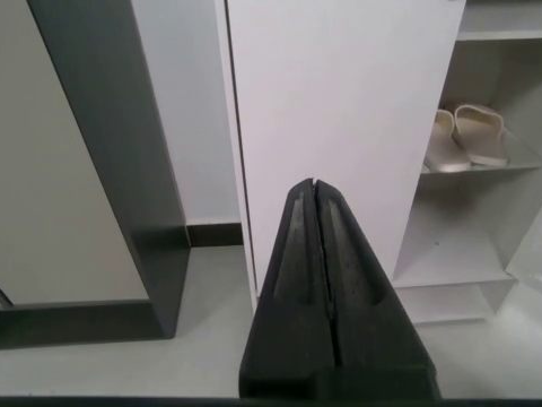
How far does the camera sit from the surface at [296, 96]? about 41.5 centimetres
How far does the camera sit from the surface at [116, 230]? about 53.7 centimetres
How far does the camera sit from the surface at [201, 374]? about 67.1 centimetres
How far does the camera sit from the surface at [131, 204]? about 56.4 centimetres
